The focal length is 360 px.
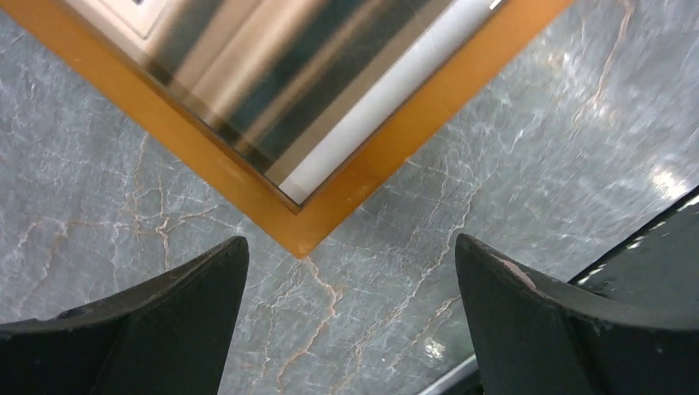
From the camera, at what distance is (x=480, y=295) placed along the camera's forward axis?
0.118 meters

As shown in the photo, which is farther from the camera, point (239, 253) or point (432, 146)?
point (432, 146)

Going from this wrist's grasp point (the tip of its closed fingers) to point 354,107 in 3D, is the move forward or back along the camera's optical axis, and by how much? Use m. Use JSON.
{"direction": "forward", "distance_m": 0.044}

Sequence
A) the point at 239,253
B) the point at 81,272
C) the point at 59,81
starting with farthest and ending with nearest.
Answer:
the point at 81,272, the point at 59,81, the point at 239,253

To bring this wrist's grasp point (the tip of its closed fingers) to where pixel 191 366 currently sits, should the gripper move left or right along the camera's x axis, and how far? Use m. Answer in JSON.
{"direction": "left", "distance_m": 0.043}

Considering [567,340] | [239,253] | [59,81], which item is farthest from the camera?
[59,81]

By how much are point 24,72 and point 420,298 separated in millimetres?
272

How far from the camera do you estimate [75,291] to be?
25.4cm

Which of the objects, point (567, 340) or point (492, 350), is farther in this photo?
point (492, 350)

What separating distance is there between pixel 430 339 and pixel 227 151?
0.185m

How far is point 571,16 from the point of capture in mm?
173

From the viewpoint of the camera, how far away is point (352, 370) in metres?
0.266

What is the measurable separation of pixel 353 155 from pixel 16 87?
0.198 m

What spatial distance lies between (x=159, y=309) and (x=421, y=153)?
0.156m

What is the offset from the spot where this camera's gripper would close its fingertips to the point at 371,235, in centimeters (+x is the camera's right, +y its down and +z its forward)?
(1.2, 0.5, 7.5)

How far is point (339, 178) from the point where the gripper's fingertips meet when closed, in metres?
0.043

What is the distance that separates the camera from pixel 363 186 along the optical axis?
18.2cm

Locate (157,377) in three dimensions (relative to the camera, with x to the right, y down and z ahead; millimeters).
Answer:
(-45, 41, 81)

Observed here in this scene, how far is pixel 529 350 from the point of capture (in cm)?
8.6

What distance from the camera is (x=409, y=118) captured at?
0.169 m

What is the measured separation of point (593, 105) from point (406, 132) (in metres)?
0.105

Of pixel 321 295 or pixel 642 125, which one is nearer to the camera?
pixel 642 125

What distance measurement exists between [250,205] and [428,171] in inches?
3.97

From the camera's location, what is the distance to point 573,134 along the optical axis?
19.4 cm

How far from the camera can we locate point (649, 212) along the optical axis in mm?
207

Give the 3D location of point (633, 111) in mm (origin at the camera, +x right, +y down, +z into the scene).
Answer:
(148, -46, 188)

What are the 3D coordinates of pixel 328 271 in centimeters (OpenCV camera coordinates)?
(-1.8, 4.8, 23.5)
